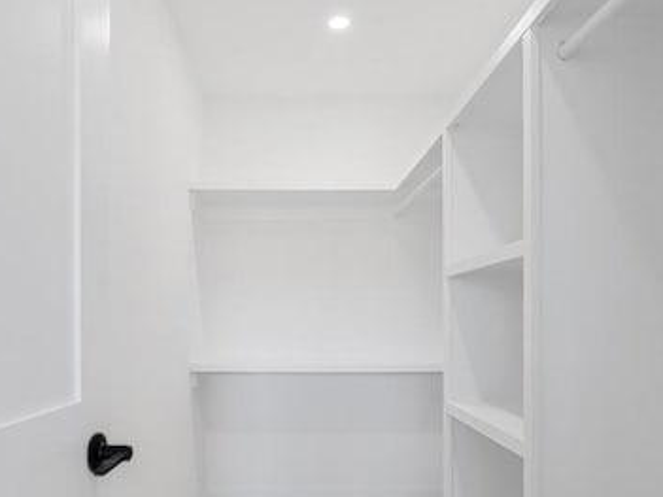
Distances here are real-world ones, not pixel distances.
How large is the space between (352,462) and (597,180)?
90.1 inches

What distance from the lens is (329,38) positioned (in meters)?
2.58

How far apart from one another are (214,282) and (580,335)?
2238 mm

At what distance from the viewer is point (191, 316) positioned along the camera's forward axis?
2.68m

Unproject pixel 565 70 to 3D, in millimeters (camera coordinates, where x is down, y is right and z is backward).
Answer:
(-379, 503, -1255)

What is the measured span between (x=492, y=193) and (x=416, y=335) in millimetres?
1413

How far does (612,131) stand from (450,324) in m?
0.82

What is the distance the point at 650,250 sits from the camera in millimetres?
1215

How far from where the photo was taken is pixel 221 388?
292 cm

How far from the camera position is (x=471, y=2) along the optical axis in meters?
2.36

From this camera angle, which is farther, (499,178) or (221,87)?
(221,87)

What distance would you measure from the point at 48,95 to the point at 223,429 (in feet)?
8.34

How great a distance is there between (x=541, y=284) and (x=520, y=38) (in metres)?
0.57

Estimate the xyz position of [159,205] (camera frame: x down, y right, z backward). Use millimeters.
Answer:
(-167, -696, -2035)

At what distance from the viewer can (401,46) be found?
268cm

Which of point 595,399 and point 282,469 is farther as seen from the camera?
point 282,469

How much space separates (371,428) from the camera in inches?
118

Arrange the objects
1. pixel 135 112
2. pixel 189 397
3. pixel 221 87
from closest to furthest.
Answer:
pixel 135 112
pixel 189 397
pixel 221 87

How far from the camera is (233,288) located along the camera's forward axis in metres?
3.05

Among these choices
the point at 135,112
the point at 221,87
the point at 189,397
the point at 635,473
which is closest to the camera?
the point at 635,473

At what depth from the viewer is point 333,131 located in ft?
10.5

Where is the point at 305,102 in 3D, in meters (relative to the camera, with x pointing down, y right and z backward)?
(-0.84, -0.18, -3.19)

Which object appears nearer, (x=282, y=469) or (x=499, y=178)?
(x=499, y=178)
